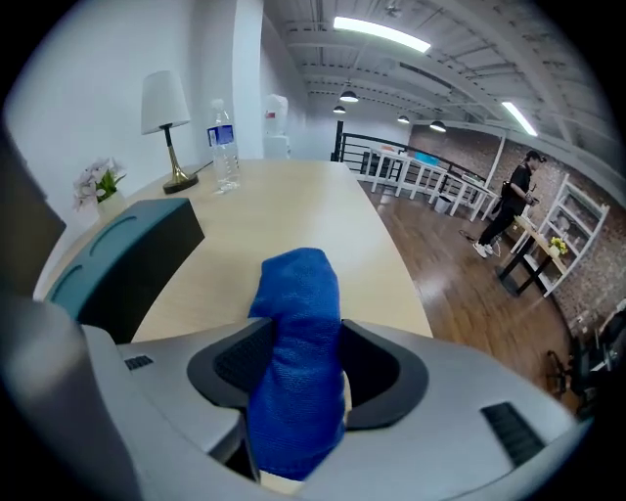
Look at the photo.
Query: Which has the lower depth value, the surface at [412, 159] or the surface at [306, 277]?
Result: The surface at [306, 277].
Query: hey which is further back, the cloth at [292, 351] or the surface at [374, 167]
Result: The surface at [374, 167].
Query: Tell me the distance from the viewpoint to the surface at [201, 323].
Result: Roughly 4.4 inches.
Query: Give me the depth of the surface at [216, 152].
Result: Roughly 11.0 inches.
Query: How far is the surface at [294, 154] from me, looking through this camera?
Result: Roughly 162.4 inches.
Query: Looking at this photo, what's the depth of the surface at [188, 284]?
Result: Roughly 5.5 inches.
